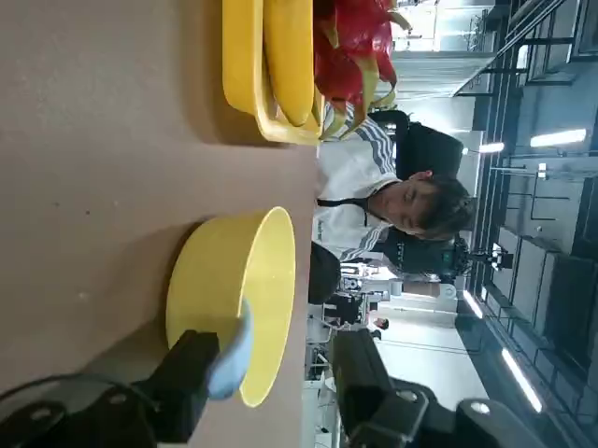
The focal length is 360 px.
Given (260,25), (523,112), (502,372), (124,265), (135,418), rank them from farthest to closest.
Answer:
(523,112)
(502,372)
(260,25)
(124,265)
(135,418)

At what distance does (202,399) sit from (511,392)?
6.56 meters

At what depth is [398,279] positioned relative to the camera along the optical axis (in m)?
2.21

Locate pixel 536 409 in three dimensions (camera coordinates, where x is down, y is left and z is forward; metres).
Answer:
(2.027, -2.619, 3.995)

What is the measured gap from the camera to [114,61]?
0.14 metres

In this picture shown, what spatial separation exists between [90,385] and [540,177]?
6783 millimetres

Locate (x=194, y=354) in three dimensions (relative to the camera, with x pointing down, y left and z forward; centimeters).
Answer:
(4.2, 3.5, 11.8)

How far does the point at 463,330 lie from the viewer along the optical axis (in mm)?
6043

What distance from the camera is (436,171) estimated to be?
3.967ft

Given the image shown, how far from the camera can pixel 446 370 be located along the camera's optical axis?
5766 mm

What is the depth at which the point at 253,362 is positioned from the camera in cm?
23.6

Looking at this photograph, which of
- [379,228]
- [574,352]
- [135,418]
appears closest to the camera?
[135,418]

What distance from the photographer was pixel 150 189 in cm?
17.2

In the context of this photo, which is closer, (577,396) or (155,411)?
(155,411)

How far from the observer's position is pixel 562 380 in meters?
4.45

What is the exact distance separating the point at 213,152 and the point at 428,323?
22.027 feet

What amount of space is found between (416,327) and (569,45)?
4.76 m

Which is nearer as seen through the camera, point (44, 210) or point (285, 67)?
point (44, 210)

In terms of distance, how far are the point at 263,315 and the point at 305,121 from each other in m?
0.18

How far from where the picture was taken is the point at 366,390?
0.11 m

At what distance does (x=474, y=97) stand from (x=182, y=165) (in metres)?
6.71

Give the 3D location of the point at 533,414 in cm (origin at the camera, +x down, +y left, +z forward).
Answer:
(257.7, -317.9, 492.7)

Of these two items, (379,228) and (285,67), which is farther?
(379,228)
